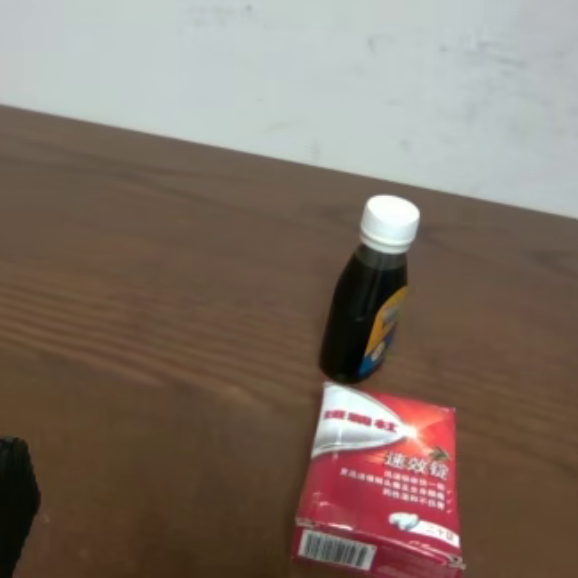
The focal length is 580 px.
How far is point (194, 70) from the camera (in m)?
0.574
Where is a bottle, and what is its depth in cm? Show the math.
Pixel: (369, 296)
Edge pixels: (338, 282), (402, 298)
Size in the image = sqrt((402 - 338)^2 + (298 - 282)^2) = 66 px
Physical size ≈ 3.7 cm
Depth = focal length * physical size / size in the image = 580 * 3.7 / 66 = 32.5 cm
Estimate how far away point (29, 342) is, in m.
0.342
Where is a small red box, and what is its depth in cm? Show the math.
Pixel: (376, 516)
Edge pixels: (309, 471), (455, 499)
Size in the image = sqrt((455 - 309)^2 + (499 - 471)^2) = 149 px
Physical size ≈ 6.4 cm
Depth = focal length * physical size / size in the image = 580 * 6.4 / 149 = 24.9 cm
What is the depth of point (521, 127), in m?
0.552
